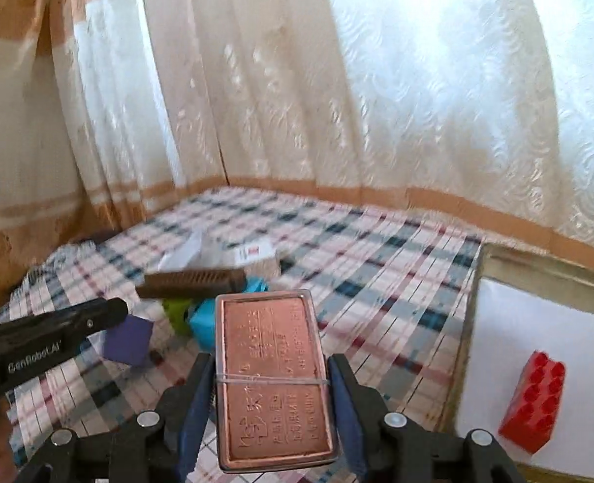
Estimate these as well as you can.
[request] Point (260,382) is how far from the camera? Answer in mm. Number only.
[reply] 101
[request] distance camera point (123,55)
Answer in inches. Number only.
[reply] 22.3
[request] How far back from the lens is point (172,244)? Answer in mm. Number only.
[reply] 416
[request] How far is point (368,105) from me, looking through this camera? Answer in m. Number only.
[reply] 0.366
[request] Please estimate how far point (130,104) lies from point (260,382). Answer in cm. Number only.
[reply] 78.2
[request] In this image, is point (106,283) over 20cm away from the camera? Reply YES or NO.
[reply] YES
